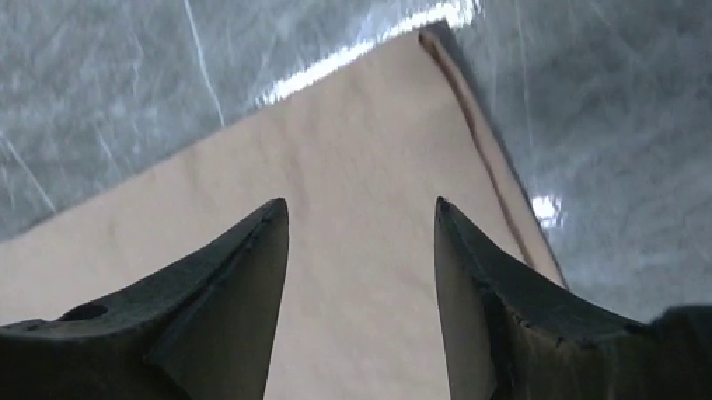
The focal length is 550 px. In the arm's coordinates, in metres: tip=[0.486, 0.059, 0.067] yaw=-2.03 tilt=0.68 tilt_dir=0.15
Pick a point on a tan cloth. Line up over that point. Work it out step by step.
Tan cloth: pixel (362, 149)
Going straight down, the gripper lands at: (426, 155)
Error right in the picture ≈ -0.025 m
Error up in the picture ≈ -0.001 m
Picture right, in the arm's axes = (cos(yaw), sin(yaw)) = (cos(-2.03), sin(-2.03)) = (-0.443, -0.896)
Picture up, in the arm's axes = (-sin(yaw), cos(yaw)) = (0.896, -0.443)
Move = error right × picture right + error up × picture up = -0.025 × (-0.443, -0.896) + (-0.001) × (0.896, -0.443) = (0.010, 0.023) m
New position = tip + move = (0.486, 0.059) + (0.010, 0.023) = (0.496, 0.082) m
Length of the move = √(0.010² + 0.023²) = 0.025 m
Already lined up (within 0.02 m)? 0.025 ≥ 0.02, so no
